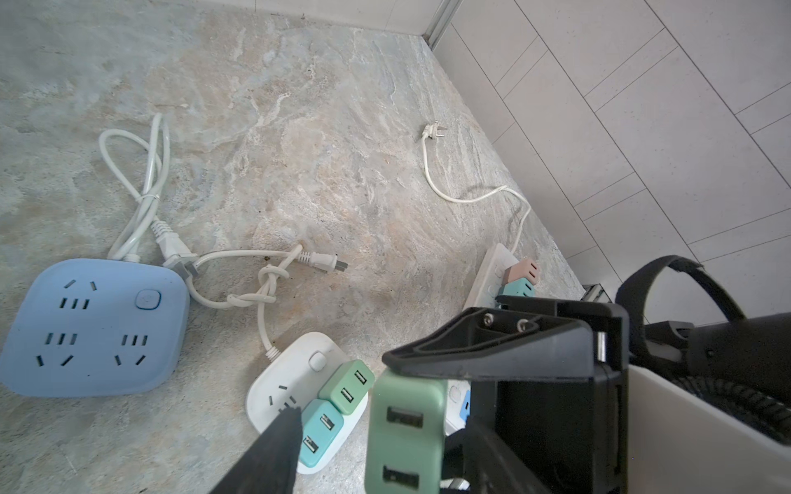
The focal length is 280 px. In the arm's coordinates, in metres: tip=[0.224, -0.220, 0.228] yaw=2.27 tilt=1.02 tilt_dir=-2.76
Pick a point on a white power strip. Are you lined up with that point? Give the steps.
White power strip: at (295, 364)
Spot straight below the gripper: (377, 422)
Error right in the picture ≈ 0.005 m (measured in the arm's xy plane; from this camera angle, the point appears left of the landing spot)
Error up in the picture ≈ 0.045 m
Picture right, in the arm's axes = (cos(yaw), sin(yaw)) = (cos(2.27), sin(2.27)) = (-0.644, 0.765)
Picture up, in the arm's axes = (-sin(yaw), cos(yaw)) = (-0.765, -0.644)
Move = error right * picture right + error up * picture up = 0.005 * (-0.644, 0.765) + 0.045 * (-0.765, -0.644) = (-0.038, -0.025) m
New position = tip + move = (0.224, -0.220) + (-0.038, -0.025) = (0.186, -0.245) m
Distance to move = sqrt((-0.038)^2 + (-0.025)^2) = 0.045 m
Lined up (within 0.02 m)? 0.045 >= 0.02, so no
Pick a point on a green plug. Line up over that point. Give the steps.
Green plug: at (405, 432)
Spot straight below the gripper: (377, 422)
Error right in the picture ≈ 0.008 m
Error up in the picture ≈ -0.003 m
Picture right, in the arm's axes = (cos(yaw), sin(yaw)) = (cos(2.27), sin(2.27)) = (-0.644, 0.765)
Picture up, in the arm's axes = (-sin(yaw), cos(yaw)) = (-0.765, -0.644)
Move = error right * picture right + error up * picture up = 0.008 * (-0.644, 0.765) + (-0.003) * (-0.765, -0.644) = (-0.003, 0.008) m
New position = tip + move = (0.224, -0.220) + (-0.003, 0.008) = (0.221, -0.212) m
Distance to move = sqrt((-0.003)^2 + 0.008^2) = 0.009 m
Lined up before the move (within 0.02 m)? 0.009 < 0.02, so yes
